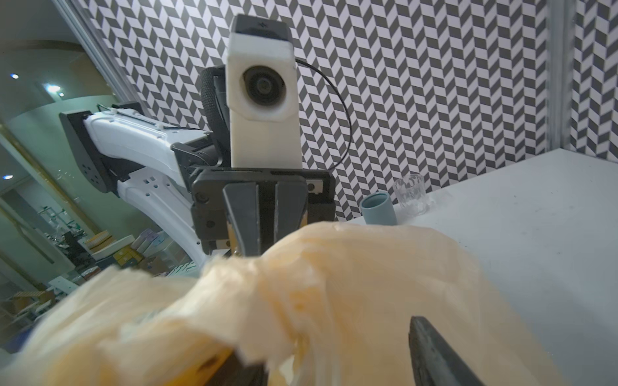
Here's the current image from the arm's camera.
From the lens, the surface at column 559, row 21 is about 44.3 centimeters away.
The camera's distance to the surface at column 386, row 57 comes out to 52.7 centimeters.
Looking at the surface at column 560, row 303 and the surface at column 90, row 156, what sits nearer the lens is the surface at column 560, row 303.
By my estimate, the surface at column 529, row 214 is 39.8 centimeters from the camera.
